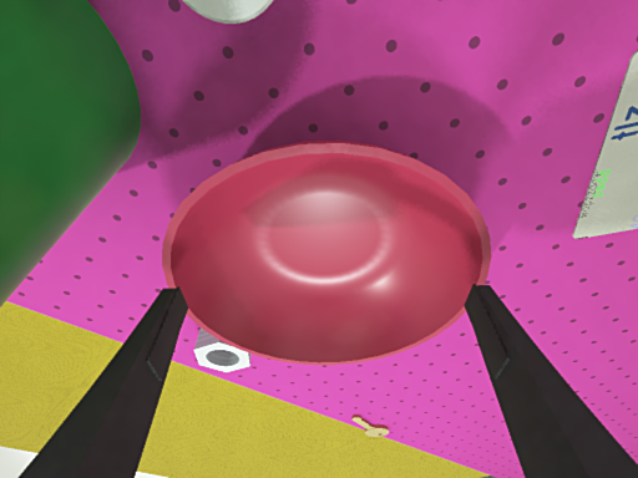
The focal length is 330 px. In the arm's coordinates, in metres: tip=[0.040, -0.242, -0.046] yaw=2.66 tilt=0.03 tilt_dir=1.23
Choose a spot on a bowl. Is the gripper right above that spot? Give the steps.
Bowl: pixel (327, 253)
Spot straight below the gripper: (323, 223)
Offset right in the picture: about 0.001 m
Offset up in the picture: about -0.020 m
Picture right, in the arm's axes = (cos(yaw), sin(yaw)) = (cos(2.66), sin(2.66)) = (-0.886, 0.463)
Picture up, in the arm's axes = (-sin(yaw), cos(yaw)) = (-0.463, -0.886)
Move = offset right * picture right + offset up * picture up = 0.001 * (-0.886, 0.463) + (-0.020) * (-0.463, -0.886) = (0.008, 0.018) m
Target = tip + move = (0.040, -0.242) + (0.008, 0.018) = (0.048, -0.224) m
Distance to move = sqrt(0.008^2 + 0.018^2) = 0.01970 m
Lined up (within 0.02 m)? 0.01970 < 0.02, so yes
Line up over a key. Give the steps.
Key: pixel (370, 427)
Spot straight below the gripper: (323, 223)
Offset right in the picture: about 0.044 m
Offset up in the picture: about -0.261 m
Picture right, in the arm's axes = (cos(yaw), sin(yaw)) = (cos(2.66), sin(2.66)) = (-0.886, 0.463)
Picture up, in the arm's axes = (-sin(yaw), cos(yaw)) = (-0.463, -0.886)
Move = offset right * picture right + offset up * picture up = 0.044 * (-0.886, 0.463) + (-0.261) * (-0.463, -0.886) = (0.082, 0.252) m
Target = tip + move = (0.040, -0.242) + (0.082, 0.252) = (0.122, 0.010) m
Distance to move = sqrt(0.082^2 + 0.252^2) = 0.265 m
Lined up before the move (within 0.02 m)? 0.265 >= 0.02, so no
